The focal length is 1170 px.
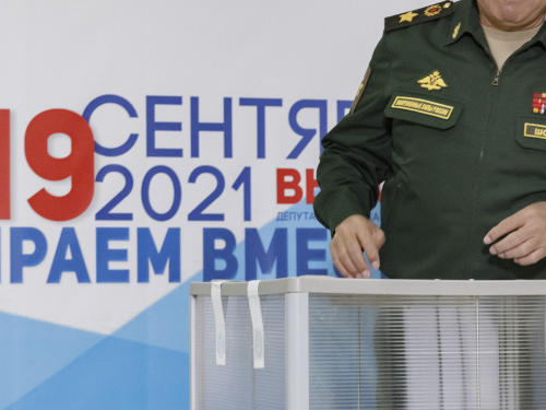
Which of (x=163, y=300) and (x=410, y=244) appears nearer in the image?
(x=410, y=244)

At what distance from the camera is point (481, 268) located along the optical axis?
5.99ft

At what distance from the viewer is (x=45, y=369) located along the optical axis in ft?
9.62

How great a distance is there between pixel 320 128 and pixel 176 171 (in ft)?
1.33

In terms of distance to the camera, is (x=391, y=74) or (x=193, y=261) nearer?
(x=391, y=74)

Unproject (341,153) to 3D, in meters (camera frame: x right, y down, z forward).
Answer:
(0.12, -0.09, 2.01)

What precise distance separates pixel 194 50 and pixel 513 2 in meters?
1.34

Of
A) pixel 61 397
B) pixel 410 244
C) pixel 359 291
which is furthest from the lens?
pixel 61 397

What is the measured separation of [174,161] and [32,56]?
45 centimetres

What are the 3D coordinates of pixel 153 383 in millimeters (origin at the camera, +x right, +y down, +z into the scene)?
(-306, 455, 2995)

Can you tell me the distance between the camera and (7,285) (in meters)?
2.91

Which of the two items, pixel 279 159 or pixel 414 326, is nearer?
pixel 414 326

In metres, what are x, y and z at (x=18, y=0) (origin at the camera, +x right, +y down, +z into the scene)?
(-0.65, -0.52, 2.95)

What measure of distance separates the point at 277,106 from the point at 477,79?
1241 mm

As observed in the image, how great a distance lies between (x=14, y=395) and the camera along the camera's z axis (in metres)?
2.92

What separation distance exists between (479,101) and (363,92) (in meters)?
0.25

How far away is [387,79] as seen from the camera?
1993 mm

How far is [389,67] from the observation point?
2.00 meters

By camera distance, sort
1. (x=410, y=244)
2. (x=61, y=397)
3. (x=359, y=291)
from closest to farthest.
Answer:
1. (x=359, y=291)
2. (x=410, y=244)
3. (x=61, y=397)

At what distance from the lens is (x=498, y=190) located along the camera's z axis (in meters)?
1.83

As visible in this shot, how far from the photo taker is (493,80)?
188 cm

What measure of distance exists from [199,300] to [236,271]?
1254 millimetres

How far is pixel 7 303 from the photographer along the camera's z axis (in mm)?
2908
